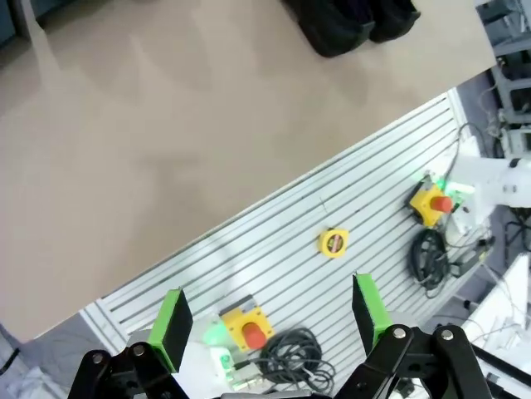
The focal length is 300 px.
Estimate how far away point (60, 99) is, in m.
0.317
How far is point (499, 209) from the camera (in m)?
2.001
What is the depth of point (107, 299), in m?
0.499
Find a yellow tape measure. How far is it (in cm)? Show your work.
Location: (333, 242)
Endpoints: (330, 258), (335, 227)
Size in the image = √((335 - 330)² + (258 - 227)²) = 31 px
Real size ≈ 6.3 cm
Depth = focal length × real size / size in the image = 300 × 6.3 / 31 = 61.0 cm
